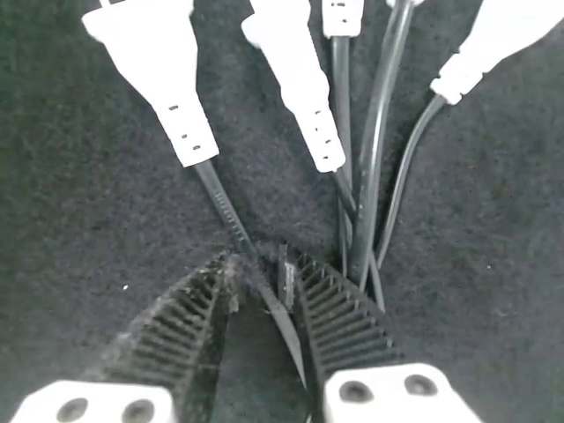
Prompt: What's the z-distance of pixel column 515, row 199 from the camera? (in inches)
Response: 4.8 in

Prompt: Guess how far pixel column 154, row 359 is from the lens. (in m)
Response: 0.083 m

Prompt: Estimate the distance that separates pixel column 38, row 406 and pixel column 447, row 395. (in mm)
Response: 71 mm

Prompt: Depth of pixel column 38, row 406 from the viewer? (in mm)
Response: 69 mm

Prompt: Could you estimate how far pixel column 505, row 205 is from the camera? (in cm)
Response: 12.3 cm

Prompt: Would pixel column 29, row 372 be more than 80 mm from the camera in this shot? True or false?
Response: true

